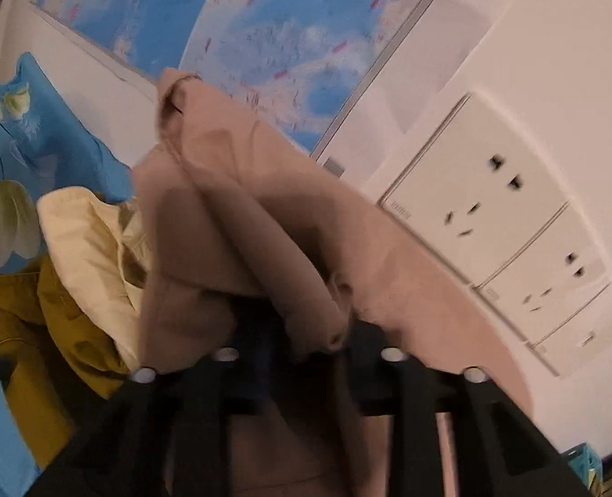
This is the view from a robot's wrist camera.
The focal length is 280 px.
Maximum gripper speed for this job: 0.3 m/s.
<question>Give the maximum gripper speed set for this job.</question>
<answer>0.3 m/s</answer>
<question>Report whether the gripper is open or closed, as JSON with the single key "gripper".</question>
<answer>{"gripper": "open"}</answer>
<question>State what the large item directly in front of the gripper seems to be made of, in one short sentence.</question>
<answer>It seems to be made of soft woven fabric.</answer>
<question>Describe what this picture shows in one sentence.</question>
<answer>A gripper is in front of a brownish-pink piece of cloth, with other fabrics to the left and white power sockets on the wall to the right.</answer>
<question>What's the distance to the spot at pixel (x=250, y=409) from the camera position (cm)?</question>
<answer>6.8 centimeters.</answer>
